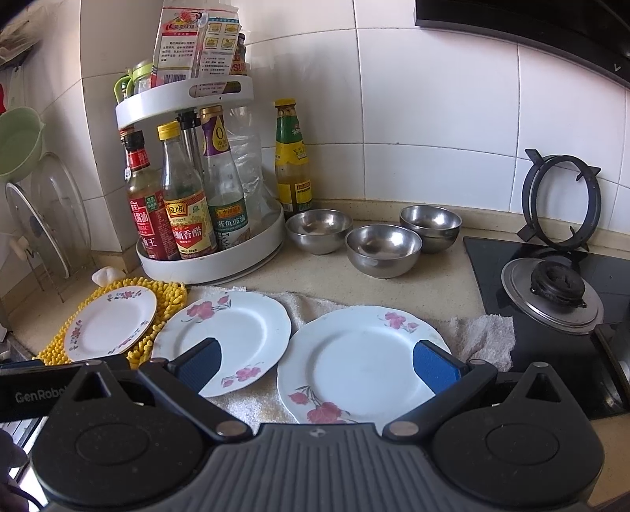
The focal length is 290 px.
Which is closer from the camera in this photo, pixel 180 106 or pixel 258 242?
pixel 180 106

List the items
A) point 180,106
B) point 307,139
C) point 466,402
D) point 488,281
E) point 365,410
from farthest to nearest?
point 307,139
point 488,281
point 180,106
point 365,410
point 466,402

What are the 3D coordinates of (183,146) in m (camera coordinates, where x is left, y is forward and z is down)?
(0.189, 0.360, -0.179)

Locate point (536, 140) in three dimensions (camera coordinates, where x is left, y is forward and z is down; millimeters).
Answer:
(-451, 432, -271)

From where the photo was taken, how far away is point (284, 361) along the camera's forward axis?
0.293 m

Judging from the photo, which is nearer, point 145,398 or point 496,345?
point 145,398

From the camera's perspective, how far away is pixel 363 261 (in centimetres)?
40.1

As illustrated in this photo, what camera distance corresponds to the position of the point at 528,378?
0.220 feet

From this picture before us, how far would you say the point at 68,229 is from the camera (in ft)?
1.408

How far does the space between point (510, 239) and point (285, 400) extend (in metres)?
0.538

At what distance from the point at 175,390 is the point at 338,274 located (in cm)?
39.7

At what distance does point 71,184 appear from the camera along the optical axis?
396mm

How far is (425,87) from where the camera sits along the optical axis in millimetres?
454

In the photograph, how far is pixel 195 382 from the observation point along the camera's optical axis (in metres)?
0.099

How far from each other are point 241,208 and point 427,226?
1.066 feet

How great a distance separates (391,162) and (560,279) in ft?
1.280

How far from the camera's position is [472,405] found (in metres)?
0.068
